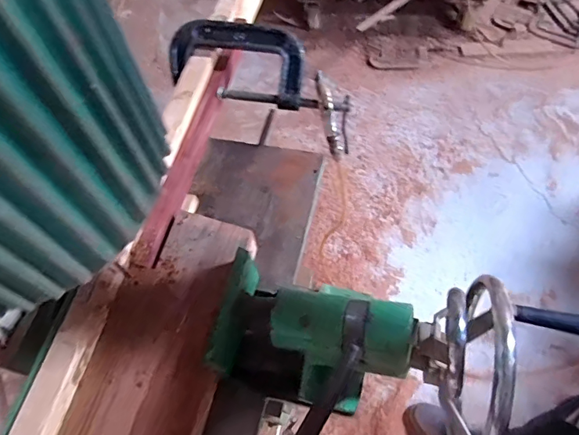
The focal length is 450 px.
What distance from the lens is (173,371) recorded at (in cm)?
44.7

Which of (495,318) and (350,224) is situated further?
(350,224)

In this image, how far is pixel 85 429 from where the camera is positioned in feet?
1.425

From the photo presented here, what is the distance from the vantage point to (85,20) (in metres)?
0.255

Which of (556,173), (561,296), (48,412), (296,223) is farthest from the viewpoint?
(556,173)

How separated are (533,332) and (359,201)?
0.651m

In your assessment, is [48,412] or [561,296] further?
[561,296]

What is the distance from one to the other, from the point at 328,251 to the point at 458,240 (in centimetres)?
41.5

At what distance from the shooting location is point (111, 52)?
0.279 meters

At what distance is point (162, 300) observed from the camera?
0.508 metres

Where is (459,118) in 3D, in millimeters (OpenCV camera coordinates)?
(635, -367, 1696)

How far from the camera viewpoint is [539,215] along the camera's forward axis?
4.807ft

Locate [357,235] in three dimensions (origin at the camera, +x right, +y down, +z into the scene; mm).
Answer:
(223, 60, 1491)

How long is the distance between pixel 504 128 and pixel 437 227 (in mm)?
504

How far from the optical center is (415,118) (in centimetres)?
169.8

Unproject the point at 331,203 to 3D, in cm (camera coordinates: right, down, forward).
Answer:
(14.3, -4.7, 155.5)

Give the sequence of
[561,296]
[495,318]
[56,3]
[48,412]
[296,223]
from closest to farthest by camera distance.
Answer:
[56,3] < [48,412] < [495,318] < [296,223] < [561,296]

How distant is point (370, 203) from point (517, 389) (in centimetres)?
69.6

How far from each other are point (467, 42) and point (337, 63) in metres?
0.535

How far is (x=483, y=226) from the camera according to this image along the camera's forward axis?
1477 mm

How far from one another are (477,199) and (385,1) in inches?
36.34

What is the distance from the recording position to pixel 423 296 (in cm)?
139.0

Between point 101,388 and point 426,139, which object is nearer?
point 101,388
